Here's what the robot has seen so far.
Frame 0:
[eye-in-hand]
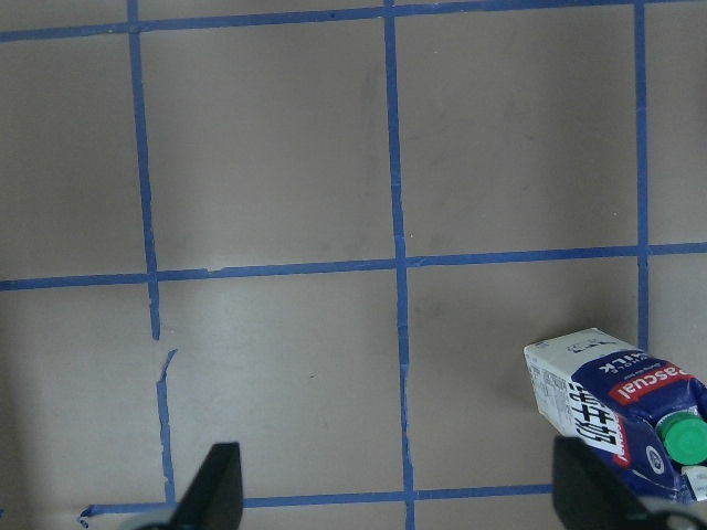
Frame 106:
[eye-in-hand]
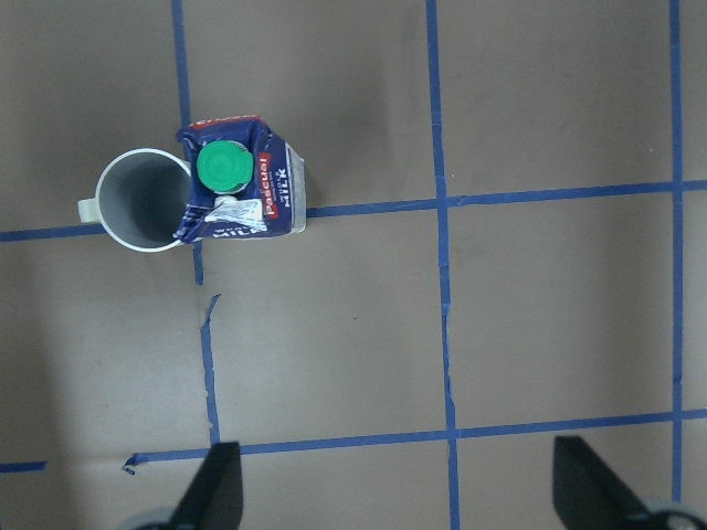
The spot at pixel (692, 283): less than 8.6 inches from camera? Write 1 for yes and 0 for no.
0

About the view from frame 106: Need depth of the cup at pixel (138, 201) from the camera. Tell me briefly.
Around 18.8 inches.

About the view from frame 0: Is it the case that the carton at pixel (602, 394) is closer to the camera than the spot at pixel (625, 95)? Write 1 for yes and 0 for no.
1

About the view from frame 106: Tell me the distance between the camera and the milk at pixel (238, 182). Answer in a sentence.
The milk at pixel (238, 182) sits about 12.2 inches away.

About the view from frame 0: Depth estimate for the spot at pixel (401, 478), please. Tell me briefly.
20.6 inches, roughly.

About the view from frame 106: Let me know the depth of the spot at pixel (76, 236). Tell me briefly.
20.0 inches from the camera.

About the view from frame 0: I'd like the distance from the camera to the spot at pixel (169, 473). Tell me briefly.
Looks like 20.7 inches.

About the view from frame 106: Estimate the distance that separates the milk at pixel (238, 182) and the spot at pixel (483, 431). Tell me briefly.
Roughly 14.8 inches in a straight line.

